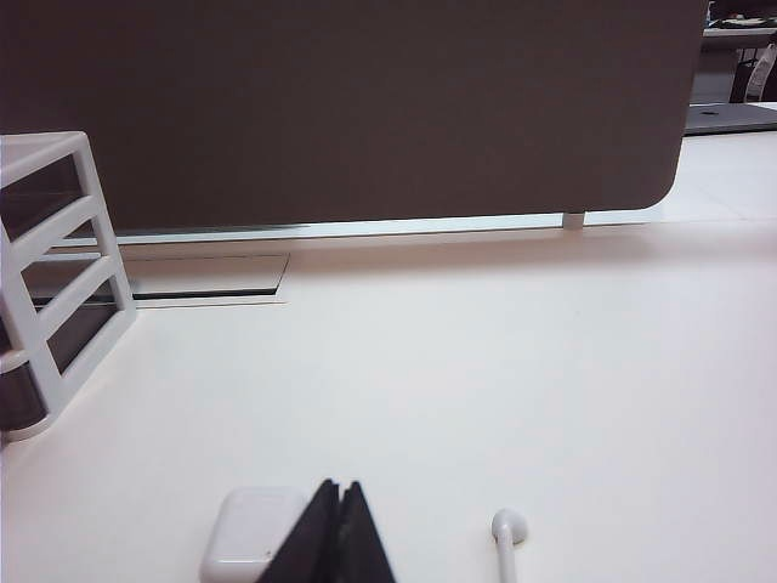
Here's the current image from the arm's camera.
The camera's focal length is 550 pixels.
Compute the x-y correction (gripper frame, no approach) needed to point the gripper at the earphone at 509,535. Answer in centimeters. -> Go 6.2 cm right and 16.1 cm down.
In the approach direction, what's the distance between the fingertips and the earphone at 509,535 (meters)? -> Approx. 0.107 m.
